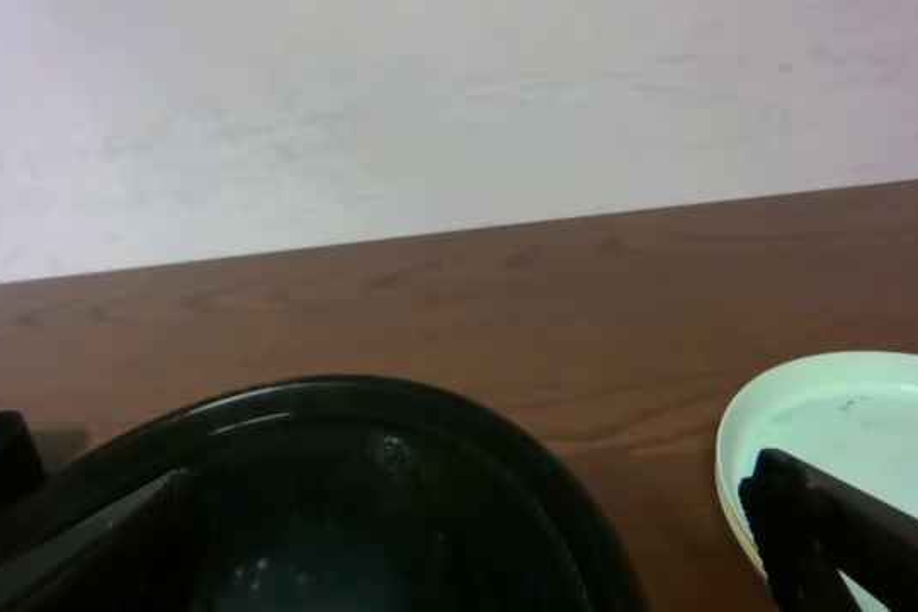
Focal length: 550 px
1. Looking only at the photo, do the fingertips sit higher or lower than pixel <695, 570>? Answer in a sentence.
The fingertips are higher in the photo.
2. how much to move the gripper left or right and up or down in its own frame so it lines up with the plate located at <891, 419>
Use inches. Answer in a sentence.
Shift 9.0 in to the right and 4.2 in down.
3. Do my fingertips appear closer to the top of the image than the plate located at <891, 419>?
No.
